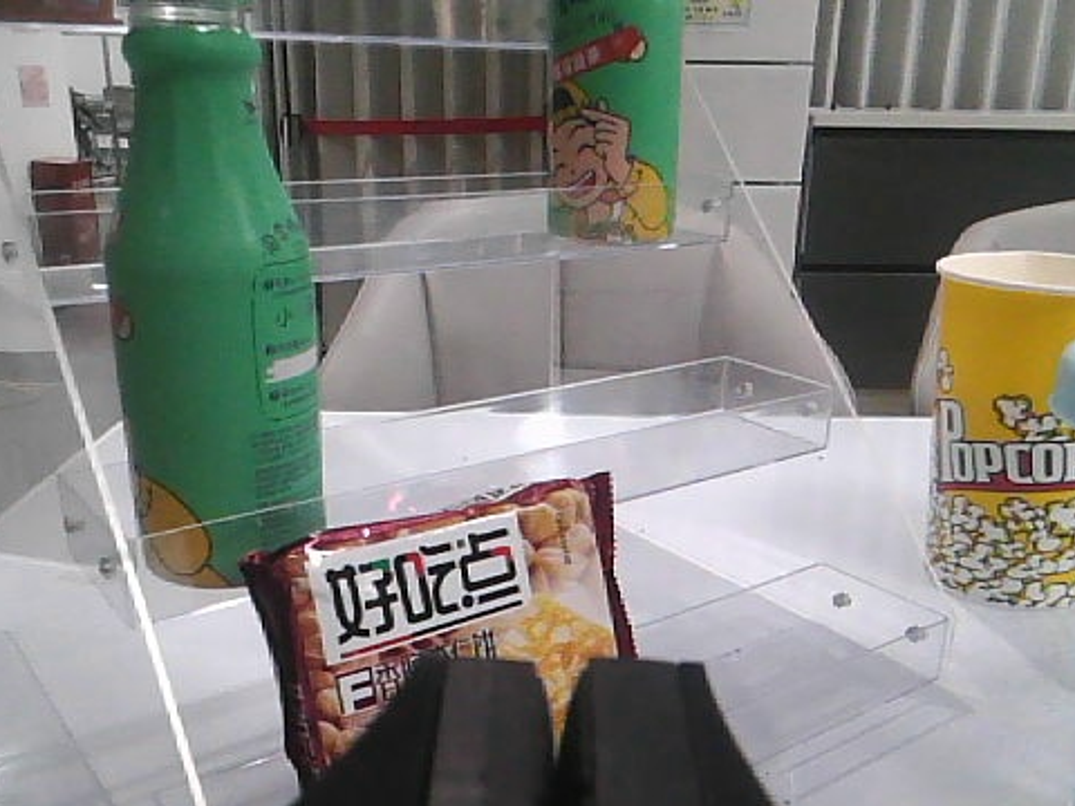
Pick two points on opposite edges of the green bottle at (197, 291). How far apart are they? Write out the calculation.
Actual size ≈ 6.5 cm
Endpoints: (107, 303), (314, 276)
Size in pixels = √((314 − 107)² + (303 − 276)²) = 209 px
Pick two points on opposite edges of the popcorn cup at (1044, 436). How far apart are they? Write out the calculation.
Actual size ≈ 19.4 cm
Endpoints: (1023, 605), (1067, 254)
Size in pixels = √((1067 − 1023)² + (605 − 254)²) = 354 px
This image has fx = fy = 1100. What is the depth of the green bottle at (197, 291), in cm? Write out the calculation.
Distance = focal length × actual size ÷ size in pixels = 1100 × 6.5 ÷ 209 = 34.2 cm
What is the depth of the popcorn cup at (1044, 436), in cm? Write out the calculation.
Distance = focal length × actual size ÷ size in pixels = 1100 × 19.4 ÷ 354 = 60.3 cm
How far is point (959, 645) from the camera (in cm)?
56.0
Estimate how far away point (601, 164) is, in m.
0.52
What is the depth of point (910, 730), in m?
0.49
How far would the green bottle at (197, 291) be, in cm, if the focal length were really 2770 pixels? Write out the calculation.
Distance = focal length × actual size ÷ size in pixels = 2770 × 6.5 ÷ 209 = 86.1 cm
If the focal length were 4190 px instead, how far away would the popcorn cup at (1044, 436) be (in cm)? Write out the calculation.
Distance = focal length × actual size ÷ size in pixels = 4190 × 19.4 ÷ 354 = 229.6 cm
